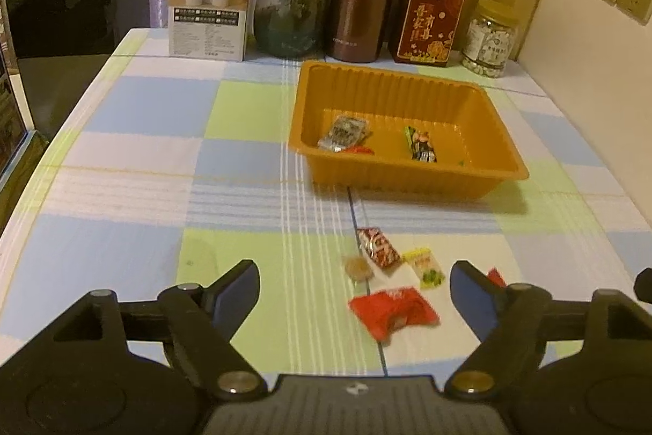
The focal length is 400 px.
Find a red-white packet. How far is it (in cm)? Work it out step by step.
Position in the image: (379, 249)
Endpoints: (361, 227), (392, 268)
Size in the image = sqrt((392 - 361)^2 + (268 - 227)^2) = 51 px
True size: about 5.0 cm
Depth = focal length * true size / size in the image = 400 * 5.0 / 51 = 39.2 cm
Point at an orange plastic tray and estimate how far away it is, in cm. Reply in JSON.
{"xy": [501, 174], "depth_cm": 42.2}
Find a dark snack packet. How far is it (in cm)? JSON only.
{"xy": [344, 132], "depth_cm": 50.0}
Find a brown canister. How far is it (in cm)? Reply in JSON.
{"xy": [361, 7], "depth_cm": 64.5}
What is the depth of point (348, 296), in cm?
35.2
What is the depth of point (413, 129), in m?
0.537
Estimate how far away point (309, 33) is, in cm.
64.7
